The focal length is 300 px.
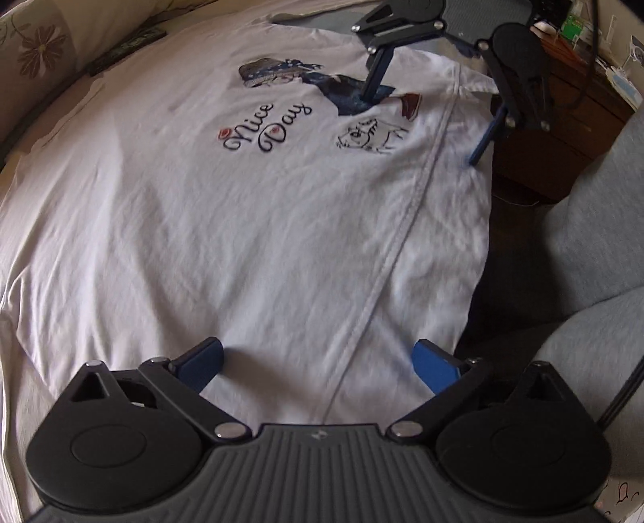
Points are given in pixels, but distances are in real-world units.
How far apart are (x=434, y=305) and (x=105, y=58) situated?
636mm

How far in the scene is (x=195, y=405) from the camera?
7.0 centimetres

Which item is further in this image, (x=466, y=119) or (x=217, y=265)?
(x=466, y=119)

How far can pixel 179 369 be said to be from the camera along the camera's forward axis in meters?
0.098

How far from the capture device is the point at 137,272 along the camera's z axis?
0.166 metres

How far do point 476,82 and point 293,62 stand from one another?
8.08 inches

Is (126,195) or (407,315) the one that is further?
(126,195)

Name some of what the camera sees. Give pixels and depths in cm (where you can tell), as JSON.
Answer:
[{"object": "white T-shirt", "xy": [250, 225], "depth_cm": 18.1}, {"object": "wooden nightstand", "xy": [564, 116]}, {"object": "flower-print pillow", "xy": [40, 48]}]

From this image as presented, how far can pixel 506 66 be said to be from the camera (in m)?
0.148

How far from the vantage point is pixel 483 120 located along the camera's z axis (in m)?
0.231

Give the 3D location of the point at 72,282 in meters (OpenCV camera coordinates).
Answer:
(-0.184, 0.008, 0.168)

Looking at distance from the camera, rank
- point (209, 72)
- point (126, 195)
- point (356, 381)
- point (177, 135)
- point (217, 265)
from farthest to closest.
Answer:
point (209, 72)
point (177, 135)
point (126, 195)
point (217, 265)
point (356, 381)

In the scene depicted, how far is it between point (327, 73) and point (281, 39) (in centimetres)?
10.9

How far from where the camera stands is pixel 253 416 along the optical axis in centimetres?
13.7

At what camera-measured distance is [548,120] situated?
14.7 cm

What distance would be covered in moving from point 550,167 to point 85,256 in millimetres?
1025

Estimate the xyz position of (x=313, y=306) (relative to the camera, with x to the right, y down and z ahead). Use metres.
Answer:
(-0.003, 0.019, 0.160)

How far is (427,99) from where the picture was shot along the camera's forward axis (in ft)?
0.775
